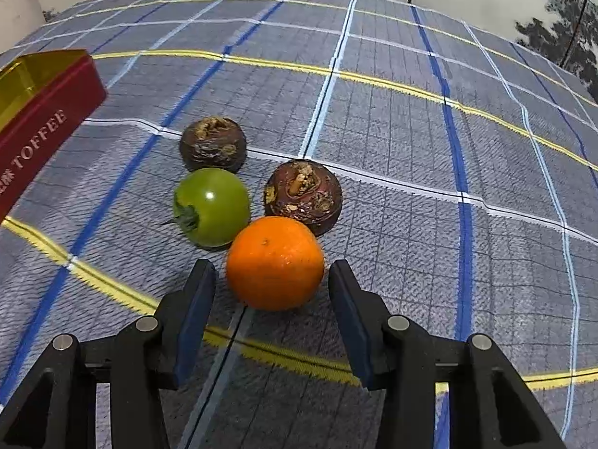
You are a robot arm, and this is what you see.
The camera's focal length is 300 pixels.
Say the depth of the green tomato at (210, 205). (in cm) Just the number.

12.3

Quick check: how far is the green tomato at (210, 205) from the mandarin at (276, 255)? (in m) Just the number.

0.038

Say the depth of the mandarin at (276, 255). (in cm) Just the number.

10.4

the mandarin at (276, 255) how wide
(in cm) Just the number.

3.7

